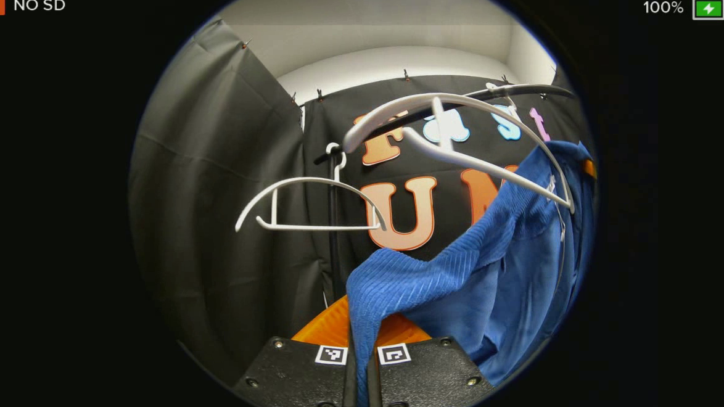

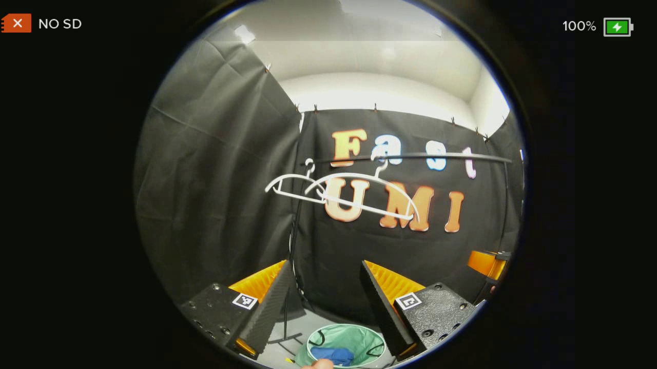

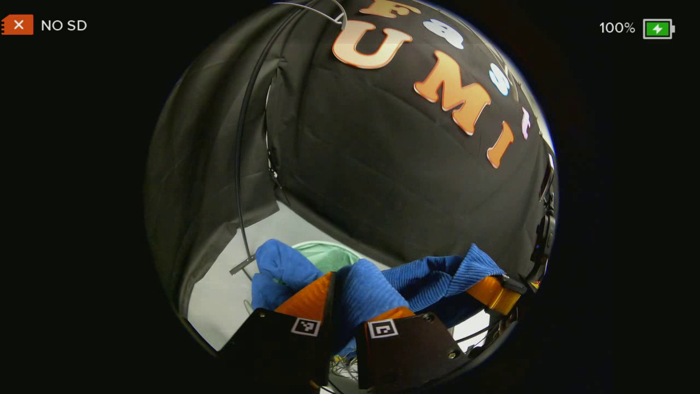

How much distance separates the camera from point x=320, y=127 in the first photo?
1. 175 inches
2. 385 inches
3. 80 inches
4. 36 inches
4
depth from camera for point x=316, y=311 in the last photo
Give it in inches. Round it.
3 inches.
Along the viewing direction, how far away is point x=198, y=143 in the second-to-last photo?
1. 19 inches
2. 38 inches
1
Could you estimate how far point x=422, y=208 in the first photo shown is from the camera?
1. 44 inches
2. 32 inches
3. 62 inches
2
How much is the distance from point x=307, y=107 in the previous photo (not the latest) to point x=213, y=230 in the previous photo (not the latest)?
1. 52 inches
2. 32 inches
1
